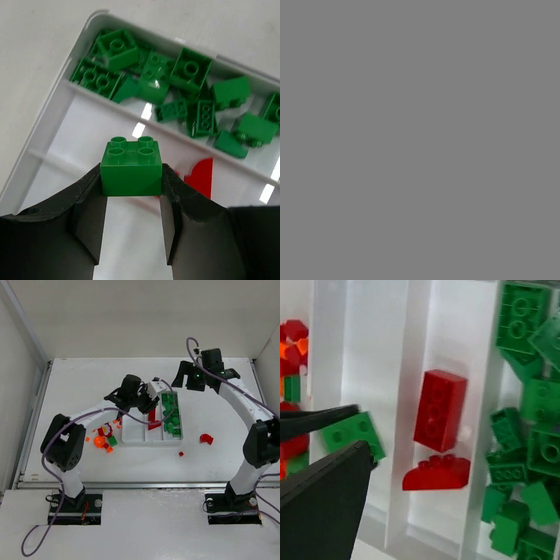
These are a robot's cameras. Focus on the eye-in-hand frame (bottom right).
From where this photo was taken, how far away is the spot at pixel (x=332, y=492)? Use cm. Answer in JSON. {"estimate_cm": 12}
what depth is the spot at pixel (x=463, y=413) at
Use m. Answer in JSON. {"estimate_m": 0.34}
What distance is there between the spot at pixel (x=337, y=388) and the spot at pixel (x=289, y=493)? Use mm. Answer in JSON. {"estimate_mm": 334}
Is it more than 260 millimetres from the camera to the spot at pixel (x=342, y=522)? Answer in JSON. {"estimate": false}
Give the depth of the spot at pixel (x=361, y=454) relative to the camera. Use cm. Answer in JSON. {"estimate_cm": 14}
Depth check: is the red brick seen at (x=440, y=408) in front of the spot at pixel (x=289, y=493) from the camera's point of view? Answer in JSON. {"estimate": false}
